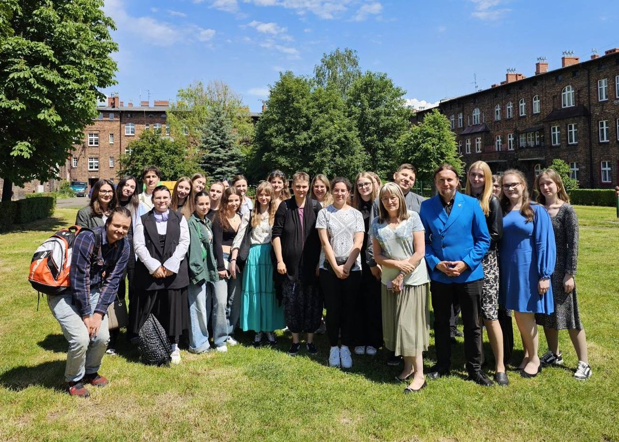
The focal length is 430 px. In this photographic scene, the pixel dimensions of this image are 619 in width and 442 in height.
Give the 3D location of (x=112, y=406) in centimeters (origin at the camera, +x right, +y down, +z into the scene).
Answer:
(-188, 177, 409)

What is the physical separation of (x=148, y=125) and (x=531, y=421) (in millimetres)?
65507

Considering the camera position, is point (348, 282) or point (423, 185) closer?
point (348, 282)

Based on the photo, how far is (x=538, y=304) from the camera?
4.47 meters

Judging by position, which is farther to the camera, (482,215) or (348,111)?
(348,111)

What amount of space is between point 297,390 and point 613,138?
4057cm

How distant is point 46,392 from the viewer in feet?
14.1

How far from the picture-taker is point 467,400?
13.4ft

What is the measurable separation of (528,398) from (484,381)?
43 centimetres

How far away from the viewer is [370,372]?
191 inches

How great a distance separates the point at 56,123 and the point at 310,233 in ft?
51.3

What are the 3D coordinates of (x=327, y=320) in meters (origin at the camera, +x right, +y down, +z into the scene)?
(0.22, 1.21, 5.23)

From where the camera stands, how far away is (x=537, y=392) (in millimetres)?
4254

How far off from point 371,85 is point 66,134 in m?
34.3

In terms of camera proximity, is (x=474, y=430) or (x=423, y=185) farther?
(x=423, y=185)

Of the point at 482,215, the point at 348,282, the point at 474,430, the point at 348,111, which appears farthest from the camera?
the point at 348,111

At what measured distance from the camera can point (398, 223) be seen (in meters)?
4.43

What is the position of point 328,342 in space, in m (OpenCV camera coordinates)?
(0.27, 1.68, 5.91)

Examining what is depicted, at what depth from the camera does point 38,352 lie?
5.48 metres

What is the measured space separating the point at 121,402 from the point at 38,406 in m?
0.74

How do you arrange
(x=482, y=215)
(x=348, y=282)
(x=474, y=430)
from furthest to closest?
(x=348, y=282), (x=482, y=215), (x=474, y=430)

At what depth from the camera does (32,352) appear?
17.9 feet

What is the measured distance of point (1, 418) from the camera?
3820mm
